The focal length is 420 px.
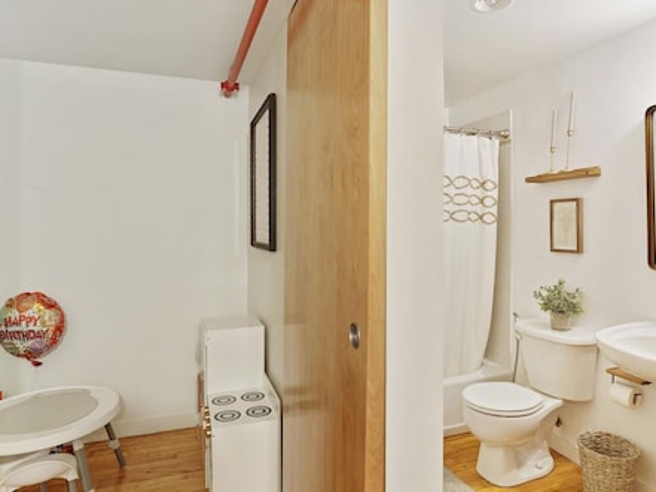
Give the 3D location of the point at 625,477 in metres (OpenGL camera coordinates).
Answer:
(1.40, -1.09, -1.91)

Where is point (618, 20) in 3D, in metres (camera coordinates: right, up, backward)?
(1.41, 1.10, -2.01)

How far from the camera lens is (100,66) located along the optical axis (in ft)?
8.87

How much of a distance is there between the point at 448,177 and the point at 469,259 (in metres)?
0.57

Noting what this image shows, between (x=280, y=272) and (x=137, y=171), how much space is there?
142 cm

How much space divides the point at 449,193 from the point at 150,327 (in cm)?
218

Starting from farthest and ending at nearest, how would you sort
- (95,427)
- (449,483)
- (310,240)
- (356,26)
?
(449,483)
(95,427)
(310,240)
(356,26)

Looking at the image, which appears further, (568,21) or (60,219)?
(60,219)

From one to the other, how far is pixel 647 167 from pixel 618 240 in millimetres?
396

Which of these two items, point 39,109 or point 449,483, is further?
point 39,109

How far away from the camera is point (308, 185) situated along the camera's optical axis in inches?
58.0

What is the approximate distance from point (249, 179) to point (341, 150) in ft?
6.36

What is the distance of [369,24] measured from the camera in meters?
0.95

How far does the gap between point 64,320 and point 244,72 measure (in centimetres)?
192

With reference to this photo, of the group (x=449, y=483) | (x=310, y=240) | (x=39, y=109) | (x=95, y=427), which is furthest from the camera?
(x=39, y=109)

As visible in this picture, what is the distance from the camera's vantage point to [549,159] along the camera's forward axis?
8.42ft

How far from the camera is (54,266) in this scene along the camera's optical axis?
2688 mm

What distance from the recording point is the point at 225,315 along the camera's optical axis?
2.96 metres

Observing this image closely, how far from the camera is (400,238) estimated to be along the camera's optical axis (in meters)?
0.96

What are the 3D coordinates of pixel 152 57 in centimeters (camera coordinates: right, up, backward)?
(-102, 110, -256)

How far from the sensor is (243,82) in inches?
119

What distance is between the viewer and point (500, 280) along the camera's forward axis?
3017 millimetres
